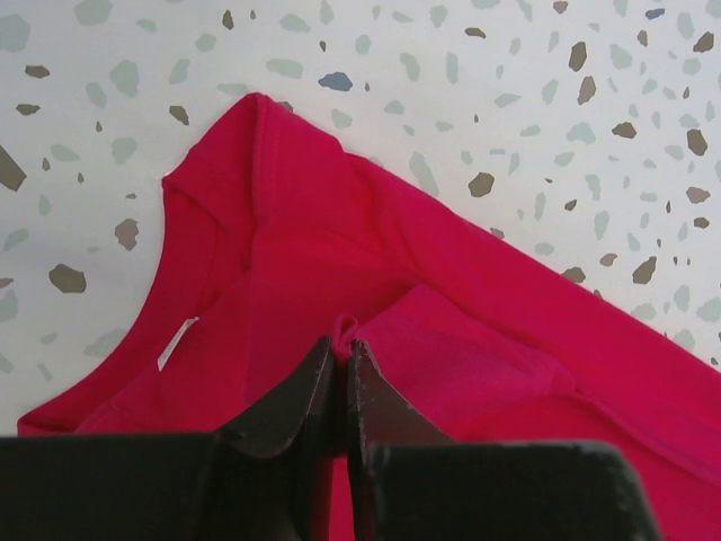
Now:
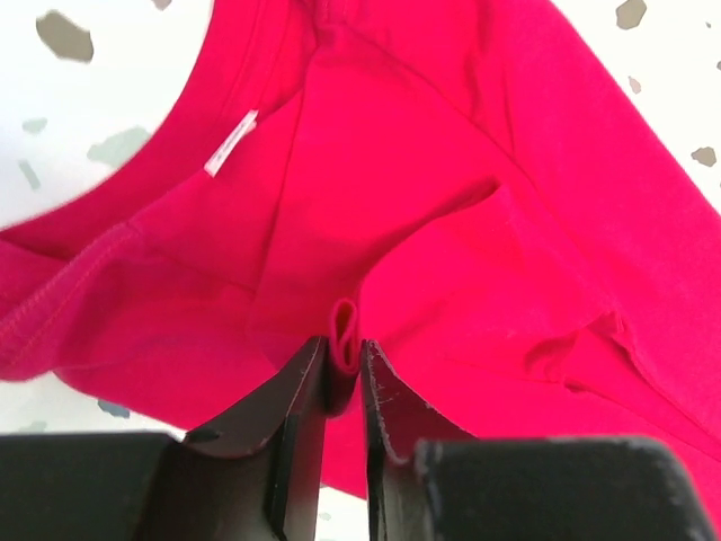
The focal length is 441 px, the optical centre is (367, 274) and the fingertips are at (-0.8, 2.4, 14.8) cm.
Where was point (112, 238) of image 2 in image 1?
[98, 416]
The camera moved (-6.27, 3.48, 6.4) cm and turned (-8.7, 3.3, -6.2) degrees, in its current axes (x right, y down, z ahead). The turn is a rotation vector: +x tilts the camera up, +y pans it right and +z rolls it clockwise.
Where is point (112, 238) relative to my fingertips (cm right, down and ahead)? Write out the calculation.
Match in image 1: (98, 416)
Lens distortion: small
With the camera's turn undone = (98, 416) rotated by (8.7, -3.3, 6.2) degrees = (61, 318)
Parallax in y = 318 - 238 = 80 px
Pixels from centre = 318 - 274 = 44 px
Depth = (focal length · move down - pixels from centre · move ahead) / parallax = (441 · 3.48 - 44 · 6.4) / 80 = (1534.68 - 281.6) / 80 = 1253.08 / 80 = 15.7 cm
Right of the camera ≈ -9.3 cm
Down from the camera ≈ -1.3 cm
Offset = (right, down, depth) - fingertips = (-9.3, -1.3, 15.7) - (-0.8, 2.4, 14.8) = (-8.5, -3.7, 0.9) cm
If I closed now, would that point be between the fingertips? no
